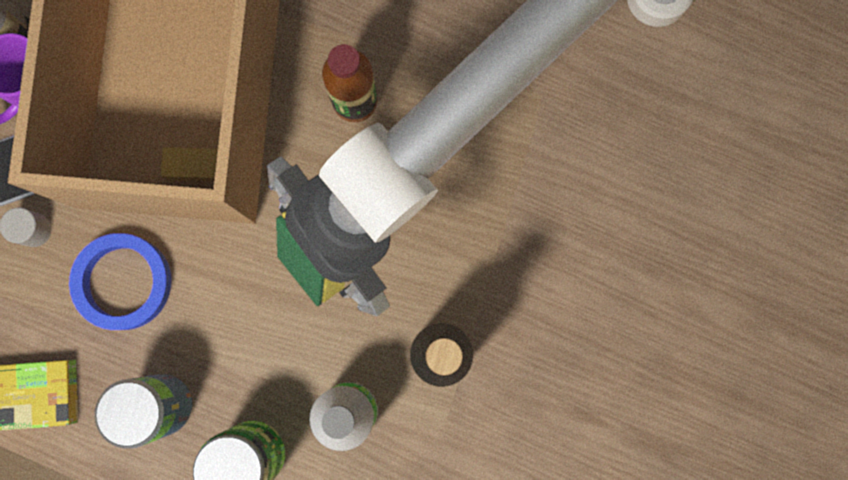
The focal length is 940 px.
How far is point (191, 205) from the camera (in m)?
0.92
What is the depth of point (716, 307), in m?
1.03
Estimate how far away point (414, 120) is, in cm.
59.1
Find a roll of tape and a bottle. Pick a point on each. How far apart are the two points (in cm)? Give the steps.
Roll of tape: at (87, 267), depth ≈ 101.0 cm
Bottle: at (350, 83), depth ≈ 91.9 cm
Difference across the image ≈ 34.3 cm
Depth difference = 101.0 − 91.9 = 9.1 cm
Distance = √(difference across the image² + depth difference²) = √(34.3² + 9.1²) = 35.5 cm
